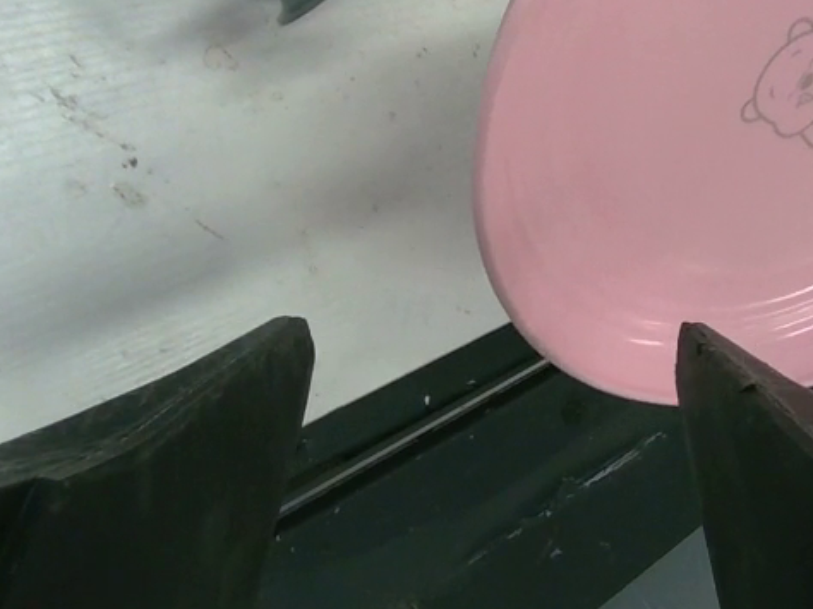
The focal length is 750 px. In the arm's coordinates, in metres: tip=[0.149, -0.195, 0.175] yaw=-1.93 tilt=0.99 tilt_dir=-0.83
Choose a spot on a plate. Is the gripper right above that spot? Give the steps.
Plate: pixel (765, 172)
Going straight down, the gripper lands at: (263, 273)
Gap right in the image ≈ 0.098 m
Gap up in the image ≈ 0.037 m
Image right, in the arm's axes = (cos(yaw), sin(yaw)) = (cos(-1.93), sin(-1.93)) = (-0.352, -0.936)
Image up, in the arm's axes = (-sin(yaw), cos(yaw)) = (0.936, -0.352)
Move = gap right × image right + gap up × image up = 0.098 × (-0.352, -0.936) + 0.037 × (0.936, -0.352) = (0.000, -0.105) m
Goal = tip + move = (0.149, -0.195) + (0.000, -0.105) = (0.149, -0.300) m
Distance to move = √(0.000² + (-0.105)²) = 0.105 m
Lined up (within 0.02 m)? 0.105 ≥ 0.02, so no
